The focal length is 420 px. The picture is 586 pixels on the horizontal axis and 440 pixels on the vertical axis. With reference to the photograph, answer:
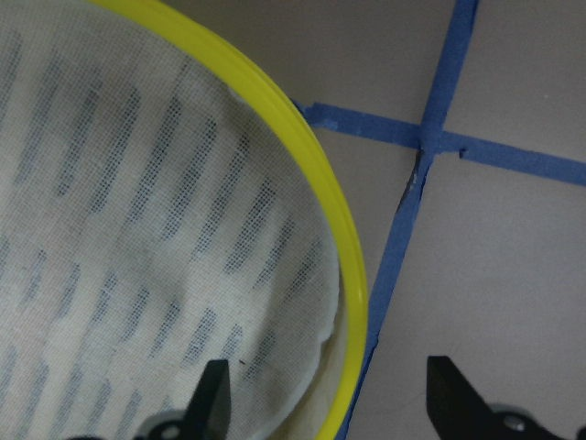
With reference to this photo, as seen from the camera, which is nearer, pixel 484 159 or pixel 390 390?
pixel 484 159

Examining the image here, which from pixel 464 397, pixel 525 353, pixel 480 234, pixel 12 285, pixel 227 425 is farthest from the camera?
pixel 525 353

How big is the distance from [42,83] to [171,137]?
1.81 inches

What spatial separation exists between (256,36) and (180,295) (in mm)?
107

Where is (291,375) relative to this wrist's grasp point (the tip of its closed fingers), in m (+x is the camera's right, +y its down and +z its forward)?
(-0.014, 0.007, 0.019)

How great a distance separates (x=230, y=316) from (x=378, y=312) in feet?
0.24

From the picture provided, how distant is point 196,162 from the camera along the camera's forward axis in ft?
0.51

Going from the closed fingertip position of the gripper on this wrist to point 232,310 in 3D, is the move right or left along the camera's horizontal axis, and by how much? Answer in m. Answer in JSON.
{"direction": "left", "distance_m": 0.038}

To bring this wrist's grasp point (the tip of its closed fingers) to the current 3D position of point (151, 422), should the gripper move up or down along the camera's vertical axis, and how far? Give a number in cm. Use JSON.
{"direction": "down", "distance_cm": 3.1}

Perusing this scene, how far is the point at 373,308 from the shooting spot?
0.663 feet

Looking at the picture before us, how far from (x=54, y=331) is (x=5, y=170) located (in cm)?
6.8

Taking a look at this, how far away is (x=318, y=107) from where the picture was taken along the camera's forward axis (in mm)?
172

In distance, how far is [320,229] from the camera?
0.526 feet

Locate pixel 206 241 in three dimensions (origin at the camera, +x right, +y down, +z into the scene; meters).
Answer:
(-0.036, 0.009, 0.164)

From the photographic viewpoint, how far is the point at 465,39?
0.540 ft

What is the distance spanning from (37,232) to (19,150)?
0.03 m

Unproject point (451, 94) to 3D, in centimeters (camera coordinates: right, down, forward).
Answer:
(6.2, -4.9, 17.1)

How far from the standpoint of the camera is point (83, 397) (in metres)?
0.18

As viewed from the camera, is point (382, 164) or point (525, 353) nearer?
point (382, 164)

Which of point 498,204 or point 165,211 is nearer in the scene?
point 165,211

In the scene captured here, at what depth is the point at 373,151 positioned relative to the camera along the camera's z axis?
0.585 ft

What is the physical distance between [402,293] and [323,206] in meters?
0.09

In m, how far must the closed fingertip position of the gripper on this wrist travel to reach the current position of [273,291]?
0.04

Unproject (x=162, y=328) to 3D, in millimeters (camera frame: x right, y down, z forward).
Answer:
(-57, 46, 176)

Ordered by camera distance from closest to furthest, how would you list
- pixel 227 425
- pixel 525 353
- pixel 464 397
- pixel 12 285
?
pixel 464 397
pixel 227 425
pixel 12 285
pixel 525 353

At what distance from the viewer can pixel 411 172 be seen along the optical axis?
0.18 meters

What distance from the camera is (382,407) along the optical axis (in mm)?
222
